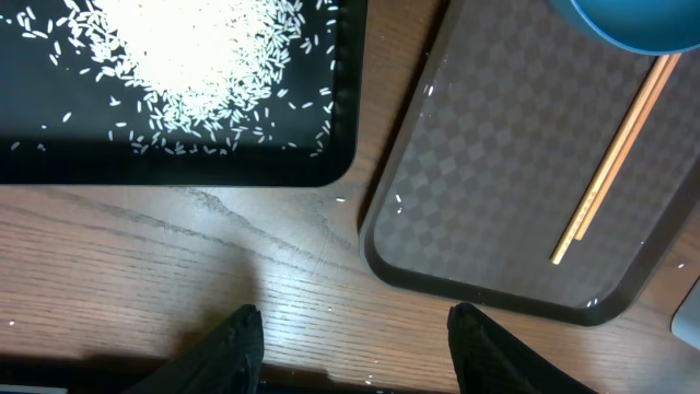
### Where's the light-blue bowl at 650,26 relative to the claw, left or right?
right

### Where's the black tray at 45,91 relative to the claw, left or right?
left

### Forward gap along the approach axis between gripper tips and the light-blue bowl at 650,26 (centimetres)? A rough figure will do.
20

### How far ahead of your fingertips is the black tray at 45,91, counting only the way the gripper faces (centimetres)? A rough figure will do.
14

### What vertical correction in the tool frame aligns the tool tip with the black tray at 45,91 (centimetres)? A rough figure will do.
up by 4

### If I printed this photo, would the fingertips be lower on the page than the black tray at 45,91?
yes

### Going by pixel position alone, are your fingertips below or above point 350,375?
above

